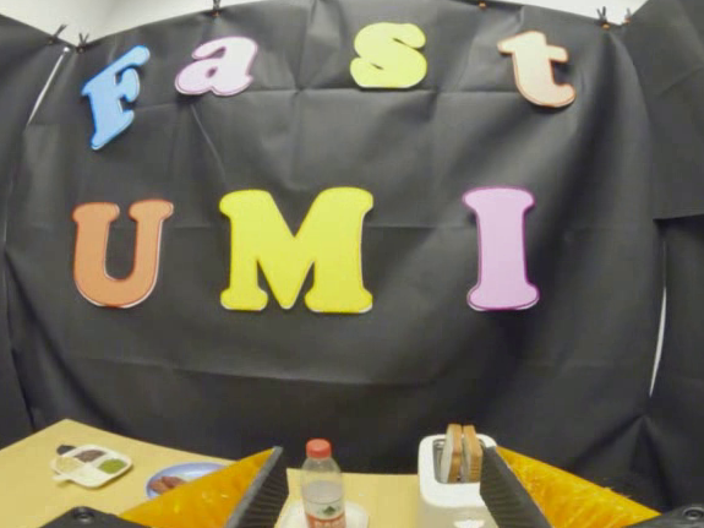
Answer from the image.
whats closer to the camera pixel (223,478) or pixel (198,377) pixel (223,478)
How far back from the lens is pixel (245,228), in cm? 84.8
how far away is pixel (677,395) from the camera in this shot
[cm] 57.8
